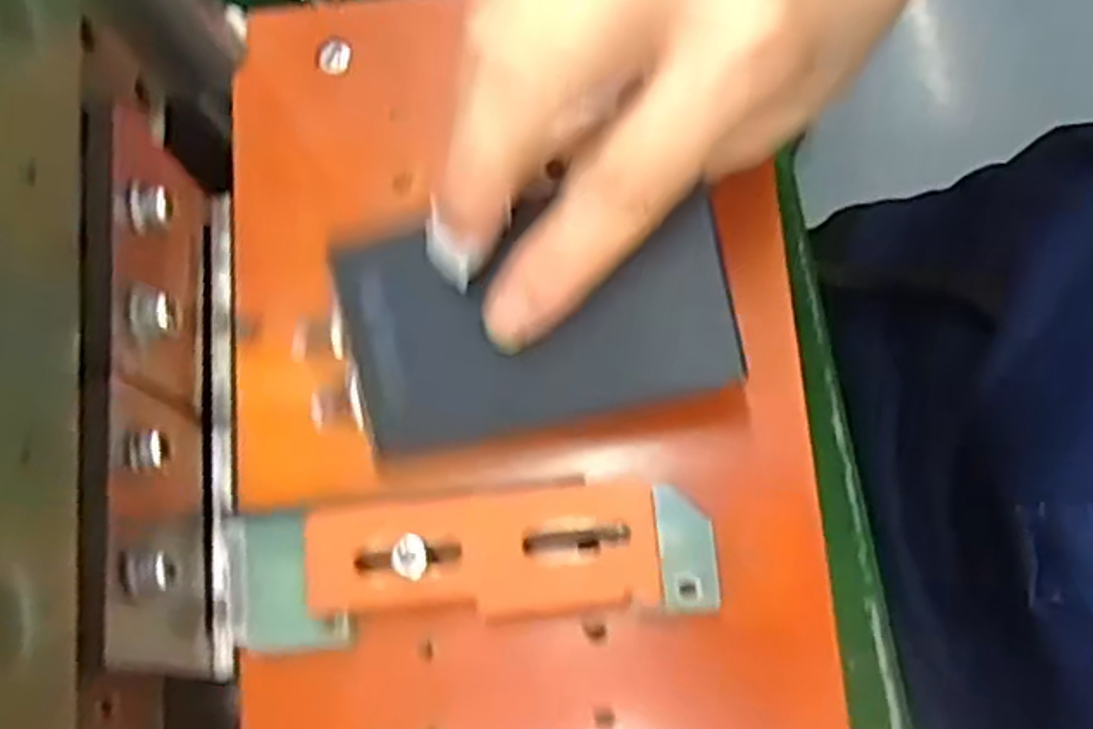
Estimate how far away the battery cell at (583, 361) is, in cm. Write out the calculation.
Edge pixels: (347, 354), (731, 292)
Physical size ~ 9.0 cm
Size in the image = sqrt((731 - 347)**2 + (354 - 292)**2) = 389 px
Focal length ~ 970 px
Depth = focal length * physical size / size in the image = 970 * 9.0 / 389 = 22.4 cm
